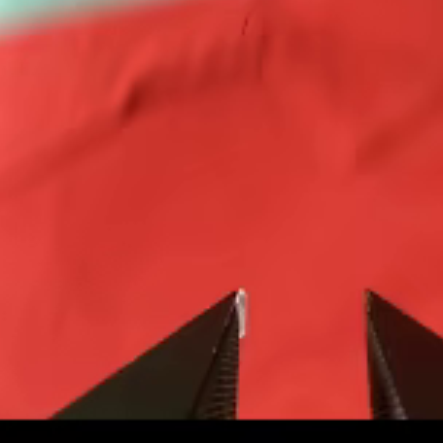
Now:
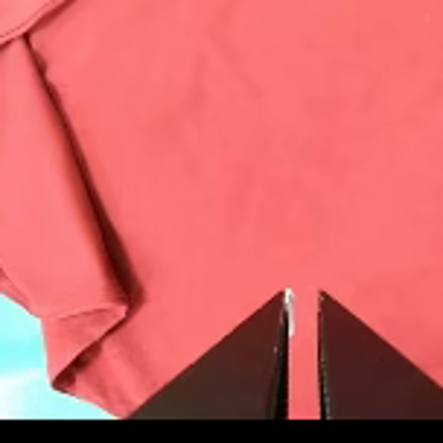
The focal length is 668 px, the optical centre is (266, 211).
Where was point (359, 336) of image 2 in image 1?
on the gripper
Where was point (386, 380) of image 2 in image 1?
on the gripper
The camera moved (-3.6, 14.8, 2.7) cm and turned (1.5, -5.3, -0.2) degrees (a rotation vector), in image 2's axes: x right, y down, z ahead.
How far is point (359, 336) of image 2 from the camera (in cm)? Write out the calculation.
Same point in image 1: it moves with the camera, so can't triangulate
Depth ≈ 13.8 cm
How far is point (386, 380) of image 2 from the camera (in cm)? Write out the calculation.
Same point in image 1: it moves with the camera, so can't triangulate
Depth ≈ 11.8 cm
